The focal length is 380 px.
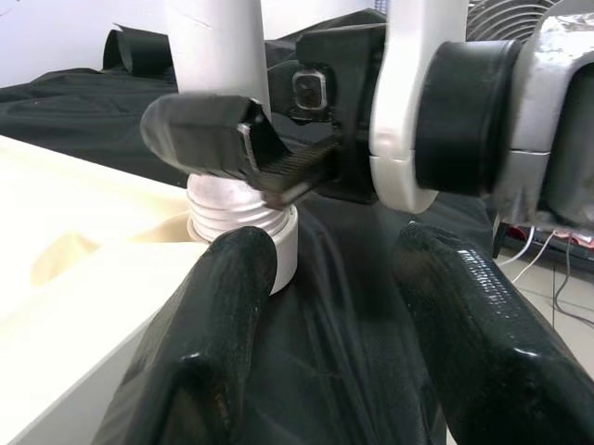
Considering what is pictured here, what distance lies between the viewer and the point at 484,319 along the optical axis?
0.199 feet

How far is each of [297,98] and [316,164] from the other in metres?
0.023

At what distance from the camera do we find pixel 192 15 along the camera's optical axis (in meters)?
0.123

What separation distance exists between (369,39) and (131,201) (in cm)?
15.6

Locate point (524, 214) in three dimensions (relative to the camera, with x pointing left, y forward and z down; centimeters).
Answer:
(-5.8, 9.7, -0.2)

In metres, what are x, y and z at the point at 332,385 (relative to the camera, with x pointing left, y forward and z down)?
(-0.012, 0.139, 0.060)

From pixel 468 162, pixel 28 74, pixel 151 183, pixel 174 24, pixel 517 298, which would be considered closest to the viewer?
pixel 517 298

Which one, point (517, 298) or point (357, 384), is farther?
point (357, 384)

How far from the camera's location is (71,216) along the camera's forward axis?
20.6cm

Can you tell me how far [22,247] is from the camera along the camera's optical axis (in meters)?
0.201

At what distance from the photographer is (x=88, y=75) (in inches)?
18.76

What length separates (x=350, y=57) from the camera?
0.356 ft

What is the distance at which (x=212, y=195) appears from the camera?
0.491 ft

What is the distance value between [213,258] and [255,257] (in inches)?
0.48

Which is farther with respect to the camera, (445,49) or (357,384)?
(357,384)

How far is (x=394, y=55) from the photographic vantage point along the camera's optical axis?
9.8 cm

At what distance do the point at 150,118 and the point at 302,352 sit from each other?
0.104 m

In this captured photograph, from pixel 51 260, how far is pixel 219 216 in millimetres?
91

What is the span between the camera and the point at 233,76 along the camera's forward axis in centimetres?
13.1

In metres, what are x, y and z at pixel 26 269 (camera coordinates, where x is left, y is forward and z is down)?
(0.135, 0.185, 0.024)

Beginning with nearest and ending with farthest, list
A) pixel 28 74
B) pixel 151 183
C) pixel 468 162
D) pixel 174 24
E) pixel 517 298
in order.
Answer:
1. pixel 517 298
2. pixel 468 162
3. pixel 174 24
4. pixel 151 183
5. pixel 28 74

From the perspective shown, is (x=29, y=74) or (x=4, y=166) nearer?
(x=4, y=166)

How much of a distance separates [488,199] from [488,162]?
1.5 centimetres
